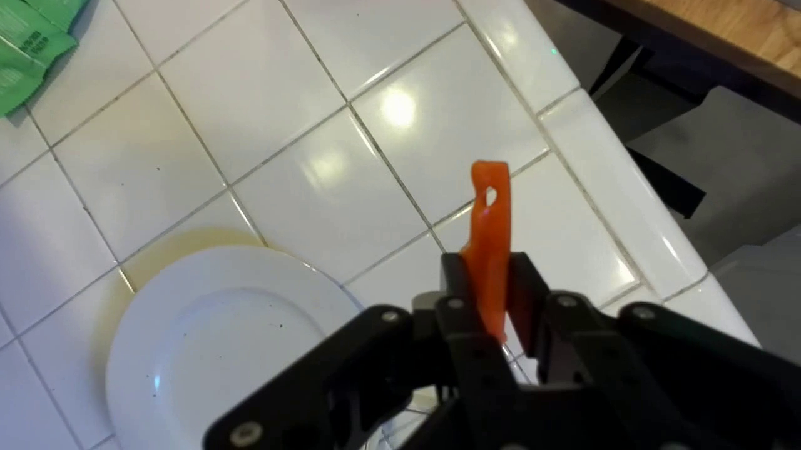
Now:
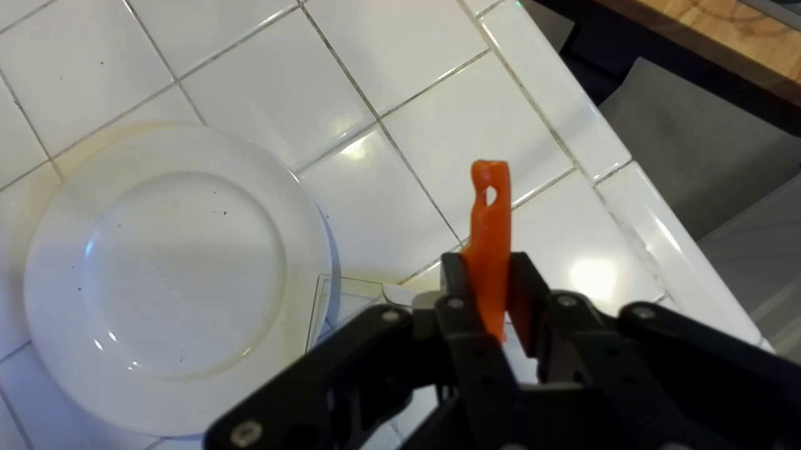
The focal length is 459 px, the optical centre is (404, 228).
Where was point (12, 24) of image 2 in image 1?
[75, 129]
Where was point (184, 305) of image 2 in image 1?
hidden
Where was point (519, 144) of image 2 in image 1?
[579, 256]
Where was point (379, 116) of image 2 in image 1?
[430, 225]
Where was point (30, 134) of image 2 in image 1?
[99, 239]
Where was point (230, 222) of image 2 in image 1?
[286, 335]
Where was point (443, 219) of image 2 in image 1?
hidden
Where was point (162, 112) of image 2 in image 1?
[217, 219]
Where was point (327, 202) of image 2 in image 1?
hidden
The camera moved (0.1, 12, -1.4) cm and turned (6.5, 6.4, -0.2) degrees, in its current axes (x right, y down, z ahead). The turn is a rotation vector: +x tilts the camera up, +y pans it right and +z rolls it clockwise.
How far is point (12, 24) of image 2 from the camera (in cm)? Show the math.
In image 1: (75, 129)
Lens distortion: small
With the camera's turn undone = (75, 129) rotated by (-6.5, -6.4, 0.2) degrees = (-2, 175)
Shift in y = 175 - 24 = 151 px
Pixels from centre = 175 - 228 = -53 px
Depth = (focal length * move down - pixels from centre * move ahead) / shift = (459 * 12 - (-53) * (-1.4)) / 151 = (5508 - 74.2) / 151 = 5433.8 / 151 = 36.0 cm
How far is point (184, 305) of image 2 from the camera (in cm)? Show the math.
In image 1: hidden, so can't triangulate
Depth by eye: about 32.4 cm
